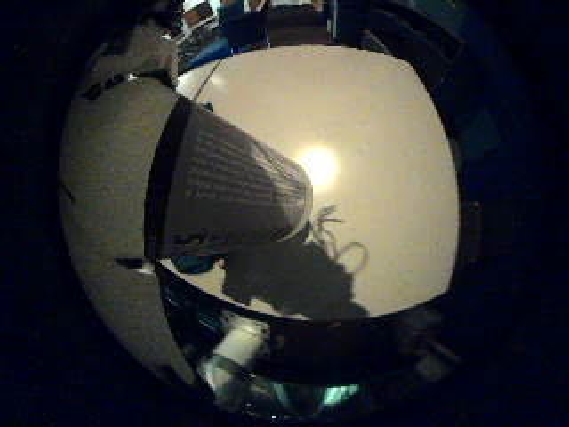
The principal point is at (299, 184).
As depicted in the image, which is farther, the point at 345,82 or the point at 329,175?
the point at 345,82

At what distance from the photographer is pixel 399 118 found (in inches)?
10.68

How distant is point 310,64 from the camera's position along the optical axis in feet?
1.13

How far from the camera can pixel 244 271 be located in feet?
0.70

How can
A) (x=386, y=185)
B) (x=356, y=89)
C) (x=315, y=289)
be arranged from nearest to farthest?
(x=315, y=289) → (x=386, y=185) → (x=356, y=89)

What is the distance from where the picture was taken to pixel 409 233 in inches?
8.14

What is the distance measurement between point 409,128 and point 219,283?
56.7 centimetres

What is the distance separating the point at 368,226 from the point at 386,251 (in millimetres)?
63

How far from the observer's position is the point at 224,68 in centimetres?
39.4

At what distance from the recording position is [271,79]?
13.27 inches

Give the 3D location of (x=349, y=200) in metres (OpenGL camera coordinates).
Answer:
(0.086, -0.038, -0.235)

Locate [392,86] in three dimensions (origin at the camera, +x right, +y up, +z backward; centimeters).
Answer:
(27.4, 28.4, -30.2)

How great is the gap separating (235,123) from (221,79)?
0.907 feet

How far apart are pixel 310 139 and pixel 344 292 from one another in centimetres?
30.8

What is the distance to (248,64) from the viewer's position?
1.242ft

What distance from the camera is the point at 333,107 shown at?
28.9 cm

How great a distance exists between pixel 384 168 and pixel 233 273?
1.217 ft

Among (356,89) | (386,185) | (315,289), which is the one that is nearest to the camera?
(315,289)

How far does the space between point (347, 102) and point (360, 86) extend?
86 millimetres

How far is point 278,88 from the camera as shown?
12.68 inches

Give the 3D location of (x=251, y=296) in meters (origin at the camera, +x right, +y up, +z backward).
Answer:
(-0.100, -0.231, -0.199)

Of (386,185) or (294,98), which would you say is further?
(294,98)

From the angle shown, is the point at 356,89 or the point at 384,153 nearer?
the point at 384,153
